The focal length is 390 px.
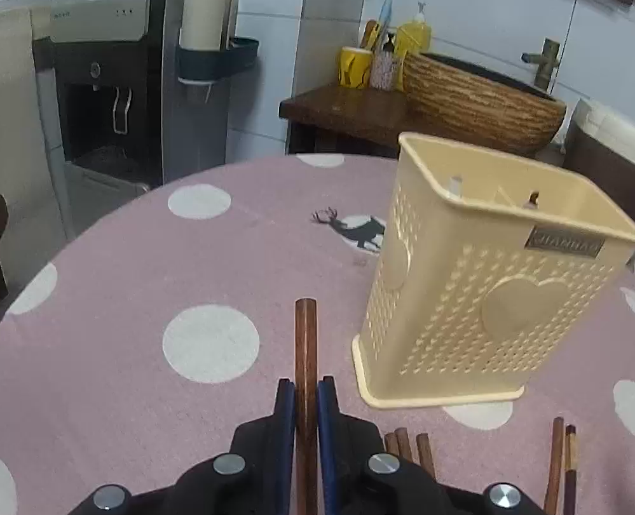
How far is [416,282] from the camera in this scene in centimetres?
17.5

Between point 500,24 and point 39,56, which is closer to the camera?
point 39,56

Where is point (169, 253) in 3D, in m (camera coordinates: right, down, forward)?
(-0.132, -0.005, 0.331)

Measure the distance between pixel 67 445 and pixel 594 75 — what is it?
1.30m

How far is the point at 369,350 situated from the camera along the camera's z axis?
24.3 cm

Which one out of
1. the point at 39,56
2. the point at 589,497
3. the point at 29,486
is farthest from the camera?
the point at 39,56

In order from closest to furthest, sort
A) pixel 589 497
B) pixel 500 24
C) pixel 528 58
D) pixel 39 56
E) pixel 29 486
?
pixel 29 486
pixel 589 497
pixel 39 56
pixel 528 58
pixel 500 24

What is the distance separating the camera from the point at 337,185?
47.4cm

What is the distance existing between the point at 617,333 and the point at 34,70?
44.11 inches

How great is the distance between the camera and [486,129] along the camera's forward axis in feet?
2.22

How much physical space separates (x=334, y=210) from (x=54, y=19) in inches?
29.33

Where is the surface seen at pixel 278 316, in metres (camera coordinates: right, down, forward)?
(-0.029, 0.044, 0.290)

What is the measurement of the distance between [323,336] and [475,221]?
0.16 m

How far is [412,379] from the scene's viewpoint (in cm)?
22.4

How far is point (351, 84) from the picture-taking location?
963 mm

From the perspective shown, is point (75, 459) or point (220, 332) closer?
point (75, 459)

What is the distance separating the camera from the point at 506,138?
0.68m

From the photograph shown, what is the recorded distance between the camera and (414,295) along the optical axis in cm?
18.0

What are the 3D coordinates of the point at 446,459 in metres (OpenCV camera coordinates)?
(0.082, 0.124, 0.210)

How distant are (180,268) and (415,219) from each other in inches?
8.55

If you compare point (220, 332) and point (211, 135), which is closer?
point (220, 332)

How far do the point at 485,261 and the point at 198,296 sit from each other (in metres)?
0.22

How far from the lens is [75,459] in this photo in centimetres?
17.2
